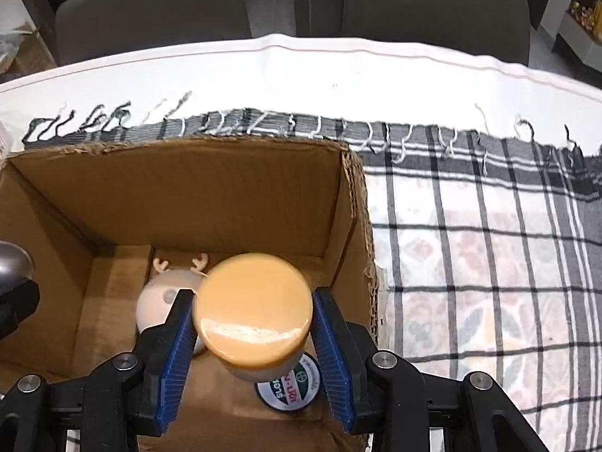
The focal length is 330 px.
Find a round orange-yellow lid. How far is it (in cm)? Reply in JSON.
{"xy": [252, 306], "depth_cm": 10.3}
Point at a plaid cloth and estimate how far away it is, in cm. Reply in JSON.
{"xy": [502, 240], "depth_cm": 26.5}
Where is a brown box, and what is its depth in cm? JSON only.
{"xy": [92, 213], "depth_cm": 24.6}
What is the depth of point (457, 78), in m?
0.383
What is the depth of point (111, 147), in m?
0.175
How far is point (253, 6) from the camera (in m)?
1.886
